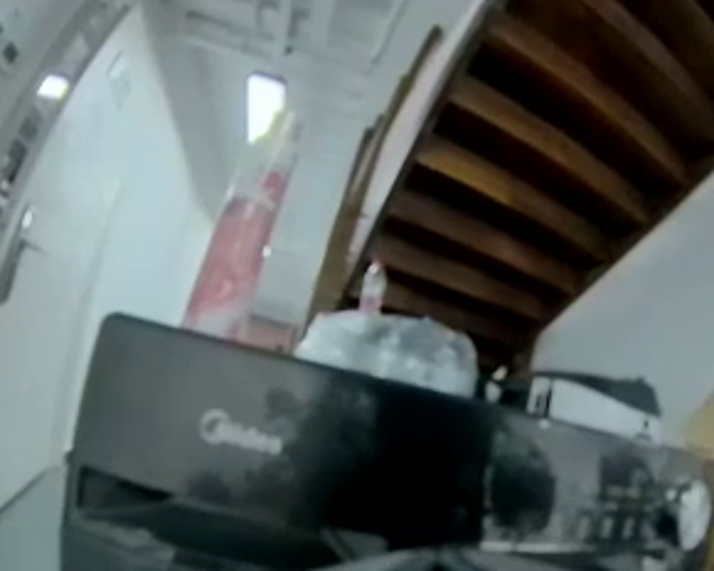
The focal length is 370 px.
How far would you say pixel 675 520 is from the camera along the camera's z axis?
0.664 ft

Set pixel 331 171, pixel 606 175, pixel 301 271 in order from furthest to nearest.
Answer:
pixel 301 271, pixel 331 171, pixel 606 175

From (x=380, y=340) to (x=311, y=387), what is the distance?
36.53 inches

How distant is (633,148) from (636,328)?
884 mm

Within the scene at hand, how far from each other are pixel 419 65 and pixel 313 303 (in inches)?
48.88

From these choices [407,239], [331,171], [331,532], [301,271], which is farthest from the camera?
[301,271]

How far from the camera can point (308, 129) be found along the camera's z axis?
263.8 centimetres

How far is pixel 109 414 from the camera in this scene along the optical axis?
0.639 feet

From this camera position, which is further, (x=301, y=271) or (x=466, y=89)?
(x=301, y=271)

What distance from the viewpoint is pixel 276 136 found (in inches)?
13.12

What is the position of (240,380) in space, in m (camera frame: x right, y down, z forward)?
(-0.067, 0.051, 0.205)

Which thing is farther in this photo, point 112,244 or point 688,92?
point 112,244

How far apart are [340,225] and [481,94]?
98.2cm

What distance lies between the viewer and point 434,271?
190.9 cm

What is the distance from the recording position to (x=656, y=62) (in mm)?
1081

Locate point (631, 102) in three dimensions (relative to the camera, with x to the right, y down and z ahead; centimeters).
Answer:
(110.3, -84.8, 128.9)

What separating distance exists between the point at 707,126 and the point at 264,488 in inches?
79.30

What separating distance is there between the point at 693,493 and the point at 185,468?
401 mm

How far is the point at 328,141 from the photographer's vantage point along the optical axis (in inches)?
106.14

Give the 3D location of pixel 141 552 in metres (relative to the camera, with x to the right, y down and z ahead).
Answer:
(-0.134, 0.145, 0.171)

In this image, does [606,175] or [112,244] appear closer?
[606,175]

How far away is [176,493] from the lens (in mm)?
183

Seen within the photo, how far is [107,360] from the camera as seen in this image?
0.670ft
